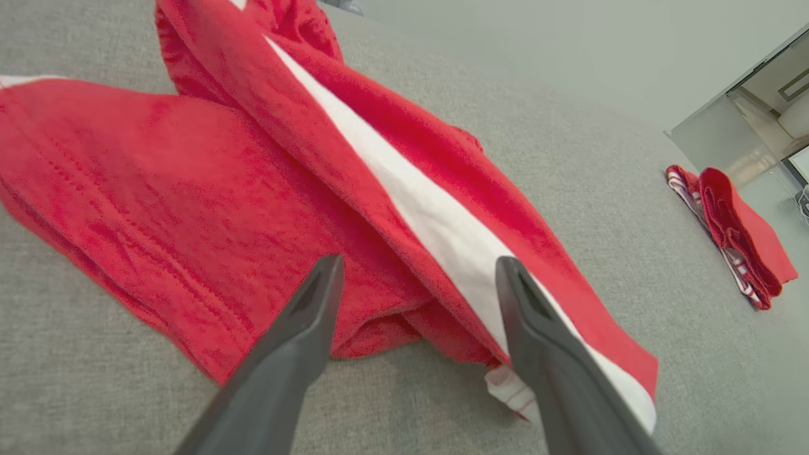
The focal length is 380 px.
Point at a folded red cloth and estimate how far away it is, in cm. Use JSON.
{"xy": [737, 227], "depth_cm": 39.7}
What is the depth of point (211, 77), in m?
0.139
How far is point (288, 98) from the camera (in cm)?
11.6
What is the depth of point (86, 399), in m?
0.109
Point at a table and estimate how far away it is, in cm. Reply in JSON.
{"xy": [23, 368], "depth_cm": 10.5}
